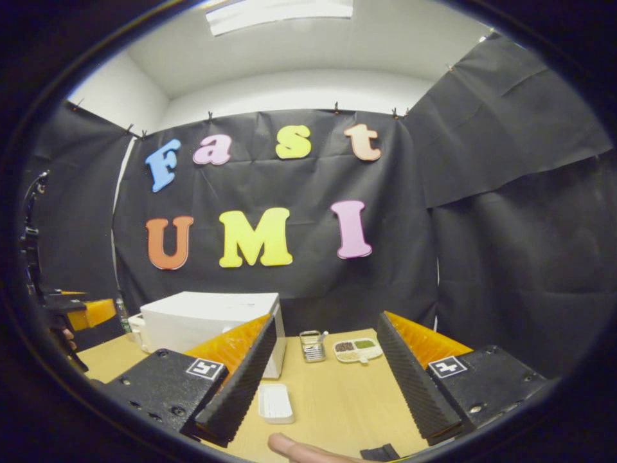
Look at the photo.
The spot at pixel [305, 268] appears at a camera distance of 935 millimeters.
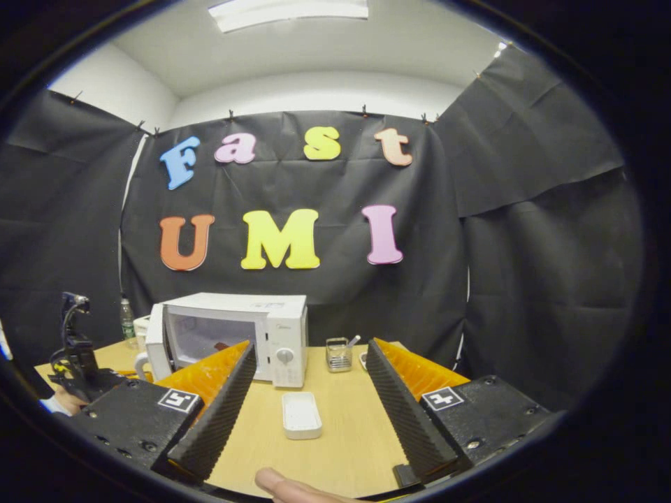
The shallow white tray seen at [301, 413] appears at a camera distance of 351 millimeters.
